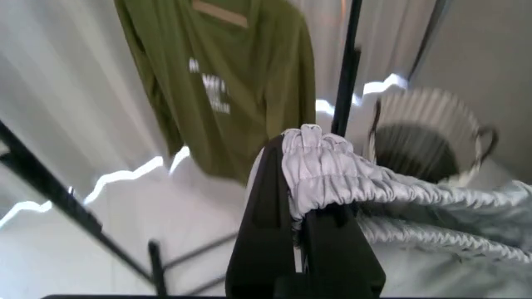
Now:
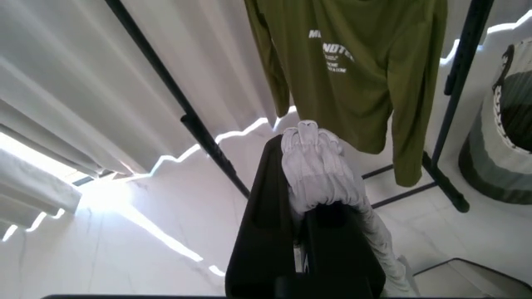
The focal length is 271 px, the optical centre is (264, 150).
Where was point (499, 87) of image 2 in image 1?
[373, 134]
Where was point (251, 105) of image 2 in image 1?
[144, 145]
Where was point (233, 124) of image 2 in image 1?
[121, 166]
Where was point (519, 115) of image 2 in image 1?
[392, 159]
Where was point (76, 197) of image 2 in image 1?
out of view
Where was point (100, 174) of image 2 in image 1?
out of view
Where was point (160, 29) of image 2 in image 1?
[18, 46]
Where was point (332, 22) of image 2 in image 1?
[209, 54]
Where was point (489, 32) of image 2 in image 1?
[365, 93]
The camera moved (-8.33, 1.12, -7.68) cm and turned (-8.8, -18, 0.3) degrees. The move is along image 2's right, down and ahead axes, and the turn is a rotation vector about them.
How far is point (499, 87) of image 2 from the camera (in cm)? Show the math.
In image 1: (373, 134)
Lens distortion: small
Without the rotation = (373, 134) rotated by (8.8, 18, -0.3) degrees = (495, 82)
Parallax in y = 82 − 87 = -5 px, too small to triangulate
Estimated depth ≈ 73.3 cm
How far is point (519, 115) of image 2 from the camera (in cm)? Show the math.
In image 1: (392, 159)
Lens distortion: small
Without the rotation = (392, 159) rotated by (8.8, 18, -0.3) degrees = (521, 113)
Parallax in x = 521 − 519 = 2 px, too small to triangulate
Estimated depth ≈ 103.3 cm
